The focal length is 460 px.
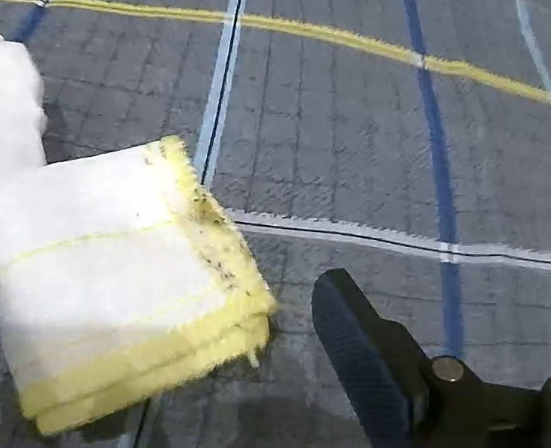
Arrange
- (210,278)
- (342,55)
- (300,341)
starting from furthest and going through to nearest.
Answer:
1. (342,55)
2. (300,341)
3. (210,278)

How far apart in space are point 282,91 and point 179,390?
13.2 centimetres

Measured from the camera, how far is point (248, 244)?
0.164 m

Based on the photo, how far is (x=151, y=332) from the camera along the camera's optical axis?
104 millimetres

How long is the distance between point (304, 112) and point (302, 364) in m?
0.106

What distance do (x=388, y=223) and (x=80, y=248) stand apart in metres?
0.117

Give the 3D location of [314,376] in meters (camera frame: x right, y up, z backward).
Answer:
(0.015, -0.050, -0.147)

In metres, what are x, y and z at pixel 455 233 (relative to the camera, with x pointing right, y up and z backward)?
(0.076, -0.006, -0.184)

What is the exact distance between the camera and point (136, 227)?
0.394 ft

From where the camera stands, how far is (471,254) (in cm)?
18.1

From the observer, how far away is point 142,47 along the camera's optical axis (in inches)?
7.81

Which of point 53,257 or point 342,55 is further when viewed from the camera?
point 342,55

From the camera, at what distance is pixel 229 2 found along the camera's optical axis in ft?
0.737

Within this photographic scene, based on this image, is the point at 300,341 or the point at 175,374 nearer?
the point at 175,374

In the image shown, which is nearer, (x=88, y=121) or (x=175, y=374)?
(x=175, y=374)

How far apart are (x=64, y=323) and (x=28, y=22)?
176mm

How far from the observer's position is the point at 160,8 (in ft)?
0.700

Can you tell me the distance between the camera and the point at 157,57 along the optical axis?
197 mm

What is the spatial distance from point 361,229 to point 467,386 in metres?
0.100

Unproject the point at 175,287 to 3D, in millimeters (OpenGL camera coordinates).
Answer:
(-24, -16, -113)

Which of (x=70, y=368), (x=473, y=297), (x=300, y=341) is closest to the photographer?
(x=70, y=368)

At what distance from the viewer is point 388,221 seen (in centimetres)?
18.0

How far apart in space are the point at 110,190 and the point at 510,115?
21.2cm
